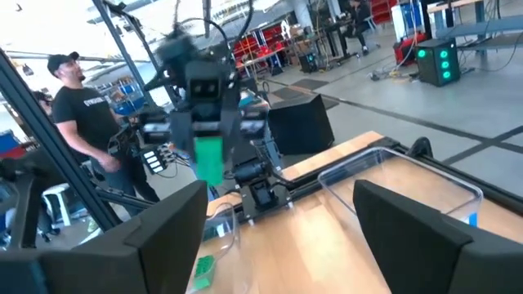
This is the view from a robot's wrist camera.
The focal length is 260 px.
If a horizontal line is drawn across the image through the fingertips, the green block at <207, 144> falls above it.
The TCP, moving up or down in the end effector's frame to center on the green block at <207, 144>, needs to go 6.0 cm down.
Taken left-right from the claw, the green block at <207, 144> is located 7.7 cm left.
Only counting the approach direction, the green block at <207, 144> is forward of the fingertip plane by 21.4 cm.
